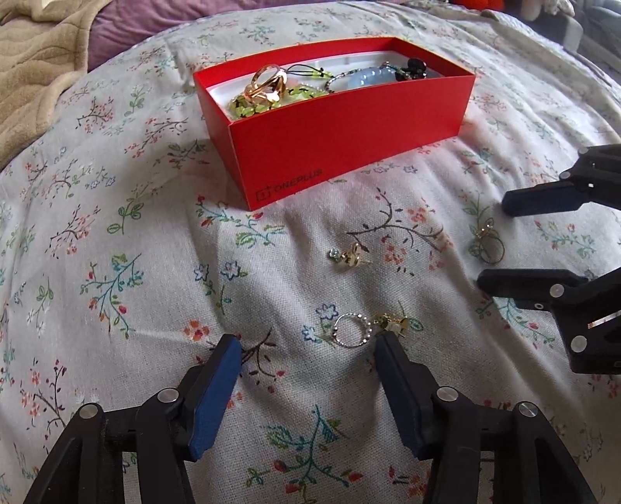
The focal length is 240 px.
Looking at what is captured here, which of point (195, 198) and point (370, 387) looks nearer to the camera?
point (370, 387)

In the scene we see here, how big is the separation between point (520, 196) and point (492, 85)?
0.225 metres

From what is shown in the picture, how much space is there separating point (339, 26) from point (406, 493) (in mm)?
485

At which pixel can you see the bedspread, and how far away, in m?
(117, 217), 0.152 m

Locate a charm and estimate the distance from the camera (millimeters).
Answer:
(394,324), 118 millimeters

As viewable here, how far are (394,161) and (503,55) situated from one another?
1.406 feet

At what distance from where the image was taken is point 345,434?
0.092 m

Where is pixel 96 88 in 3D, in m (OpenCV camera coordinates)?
(-0.290, -0.232, 0.247)

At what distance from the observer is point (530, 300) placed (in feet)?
0.327

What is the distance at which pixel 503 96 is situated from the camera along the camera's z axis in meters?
0.230

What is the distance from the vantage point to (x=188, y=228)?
143mm

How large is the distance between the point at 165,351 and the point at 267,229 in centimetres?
7.9

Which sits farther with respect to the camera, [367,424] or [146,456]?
[367,424]

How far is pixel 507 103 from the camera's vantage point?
221 millimetres

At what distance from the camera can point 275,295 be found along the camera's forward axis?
0.409 feet

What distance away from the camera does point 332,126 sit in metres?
0.137

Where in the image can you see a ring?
(268, 83)

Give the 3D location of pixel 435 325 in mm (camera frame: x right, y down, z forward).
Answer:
(55, 28, 115)

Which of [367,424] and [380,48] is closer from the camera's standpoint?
[367,424]

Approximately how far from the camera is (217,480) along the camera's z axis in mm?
80
